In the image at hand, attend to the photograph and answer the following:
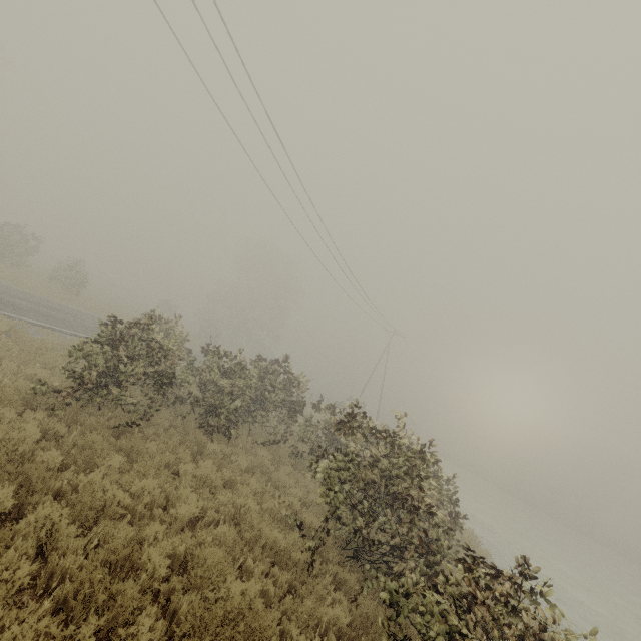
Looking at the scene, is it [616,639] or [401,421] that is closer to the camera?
[401,421]

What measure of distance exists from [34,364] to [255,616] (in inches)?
406

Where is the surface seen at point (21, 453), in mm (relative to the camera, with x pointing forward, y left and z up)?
(6027, 5622, -2496)

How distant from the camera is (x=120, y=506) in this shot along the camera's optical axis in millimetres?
5754

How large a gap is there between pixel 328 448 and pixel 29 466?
9.54 m

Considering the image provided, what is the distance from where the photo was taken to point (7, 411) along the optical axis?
21.6 feet

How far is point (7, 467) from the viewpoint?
5031 millimetres

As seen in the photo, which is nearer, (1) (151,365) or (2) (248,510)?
(2) (248,510)

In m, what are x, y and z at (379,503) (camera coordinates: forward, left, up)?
(6.99, -1.28, -3.99)

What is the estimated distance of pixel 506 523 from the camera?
88.3ft

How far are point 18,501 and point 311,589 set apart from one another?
511 centimetres

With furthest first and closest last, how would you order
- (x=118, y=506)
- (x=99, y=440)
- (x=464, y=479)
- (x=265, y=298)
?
(x=265, y=298)
(x=464, y=479)
(x=99, y=440)
(x=118, y=506)

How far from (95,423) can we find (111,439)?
754 mm

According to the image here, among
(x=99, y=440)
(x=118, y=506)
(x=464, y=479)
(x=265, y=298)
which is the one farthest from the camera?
(x=265, y=298)

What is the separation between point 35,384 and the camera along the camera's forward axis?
7711 mm

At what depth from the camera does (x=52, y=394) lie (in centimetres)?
842

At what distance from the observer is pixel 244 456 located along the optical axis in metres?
10.3

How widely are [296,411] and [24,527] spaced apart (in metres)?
9.50

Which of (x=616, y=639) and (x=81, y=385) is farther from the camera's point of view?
(x=616, y=639)

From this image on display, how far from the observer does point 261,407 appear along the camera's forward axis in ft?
43.1

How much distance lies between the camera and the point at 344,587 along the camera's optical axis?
6.79m

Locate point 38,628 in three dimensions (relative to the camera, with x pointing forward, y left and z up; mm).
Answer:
(3258, 2866, -3131)
